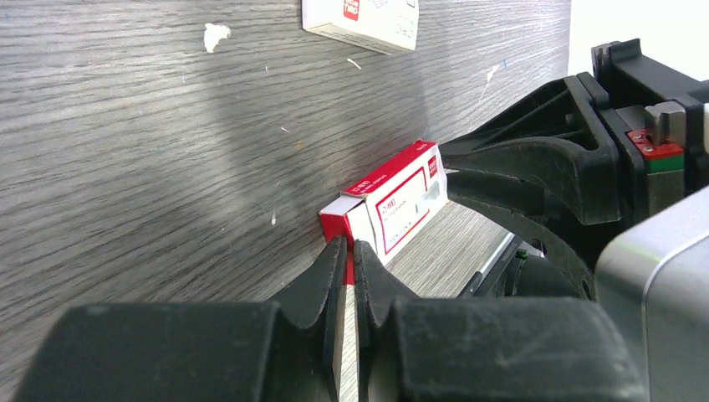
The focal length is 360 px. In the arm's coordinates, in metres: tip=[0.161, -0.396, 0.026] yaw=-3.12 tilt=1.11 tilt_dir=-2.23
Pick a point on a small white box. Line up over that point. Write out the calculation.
Small white box: at (375, 24)
Where the gripper would land: (328, 243)
Error right in the picture ≈ 0.006 m
Error up in the picture ≈ 0.087 m
Picture right, in the arm's axes = (cos(yaw), sin(yaw)) = (cos(-3.12), sin(-3.12)) = (-1.000, -0.022)
Picture up, in the arm's axes = (-sin(yaw), cos(yaw)) = (0.022, -1.000)
Move = error right * picture right + error up * picture up = 0.006 * (-1.000, -0.022) + 0.087 * (0.022, -1.000) = (-0.004, -0.087) m
New position = tip + move = (0.161, -0.396) + (-0.004, -0.087) = (0.157, -0.483) m
Distance to move = sqrt((-0.004)^2 + (-0.087)^2) = 0.087 m
Lined up to begin with (within 0.02 m)? 0.087 >= 0.02, so no
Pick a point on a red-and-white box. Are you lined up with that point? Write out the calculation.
Red-and-white box: at (382, 209)
Where the gripper would land: (328, 243)
Error right in the picture ≈ 0.016 m
Error up in the picture ≈ 0.014 m
Picture right, in the arm's axes = (cos(yaw), sin(yaw)) = (cos(-3.12), sin(-3.12)) = (-1.000, -0.022)
Picture up, in the arm's axes = (-sin(yaw), cos(yaw)) = (0.022, -1.000)
Move = error right * picture right + error up * picture up = 0.016 * (-1.000, -0.022) + 0.014 * (0.022, -1.000) = (-0.016, -0.014) m
New position = tip + move = (0.161, -0.396) + (-0.016, -0.014) = (0.145, -0.410) m
Distance to move = sqrt((-0.016)^2 + (-0.014)^2) = 0.021 m
Lined up (within 0.02 m)? 0.021 >= 0.02, so no
